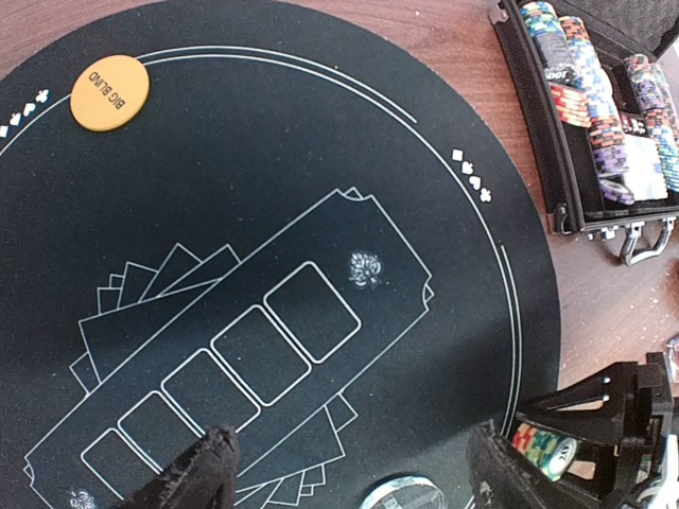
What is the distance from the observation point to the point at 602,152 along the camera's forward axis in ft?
0.755

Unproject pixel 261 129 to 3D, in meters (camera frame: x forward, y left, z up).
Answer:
(0.181, 0.048, 0.073)

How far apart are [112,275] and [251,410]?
10.1 centimetres

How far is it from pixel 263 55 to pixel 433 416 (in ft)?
0.790

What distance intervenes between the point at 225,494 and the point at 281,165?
15.5 cm

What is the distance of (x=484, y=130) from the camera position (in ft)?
0.744

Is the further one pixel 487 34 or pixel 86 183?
pixel 487 34

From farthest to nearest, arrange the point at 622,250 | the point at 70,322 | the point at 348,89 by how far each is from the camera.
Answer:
the point at 622,250, the point at 348,89, the point at 70,322

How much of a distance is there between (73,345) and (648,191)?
0.465m

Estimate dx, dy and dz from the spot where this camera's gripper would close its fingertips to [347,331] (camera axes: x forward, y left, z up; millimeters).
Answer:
(95, 2, 17)

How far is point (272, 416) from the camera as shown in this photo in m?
0.174

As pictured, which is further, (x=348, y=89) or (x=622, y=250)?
(x=622, y=250)

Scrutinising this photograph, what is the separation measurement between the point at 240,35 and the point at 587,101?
0.881 feet

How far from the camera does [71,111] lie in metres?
0.148

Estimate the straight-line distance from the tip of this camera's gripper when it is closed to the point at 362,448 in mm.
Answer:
108

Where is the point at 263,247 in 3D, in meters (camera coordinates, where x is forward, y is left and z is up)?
(0.179, 0.044, 0.009)

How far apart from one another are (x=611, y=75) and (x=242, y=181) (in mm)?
412

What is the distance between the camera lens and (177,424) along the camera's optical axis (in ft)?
0.521

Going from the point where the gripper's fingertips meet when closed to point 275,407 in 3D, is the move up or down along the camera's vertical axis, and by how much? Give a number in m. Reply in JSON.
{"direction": "down", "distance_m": 0.023}

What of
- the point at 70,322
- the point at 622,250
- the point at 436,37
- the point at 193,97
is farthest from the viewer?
the point at 622,250

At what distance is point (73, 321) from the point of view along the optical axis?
146 mm

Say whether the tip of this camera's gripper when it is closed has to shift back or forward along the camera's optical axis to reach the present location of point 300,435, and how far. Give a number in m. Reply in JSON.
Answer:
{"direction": "forward", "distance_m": 0.084}

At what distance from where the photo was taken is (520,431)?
0.661 feet

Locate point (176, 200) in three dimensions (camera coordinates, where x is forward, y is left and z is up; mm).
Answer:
(166, 88, 33)

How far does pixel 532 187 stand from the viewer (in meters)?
0.240

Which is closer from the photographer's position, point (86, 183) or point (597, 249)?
point (86, 183)

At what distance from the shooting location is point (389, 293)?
197 mm
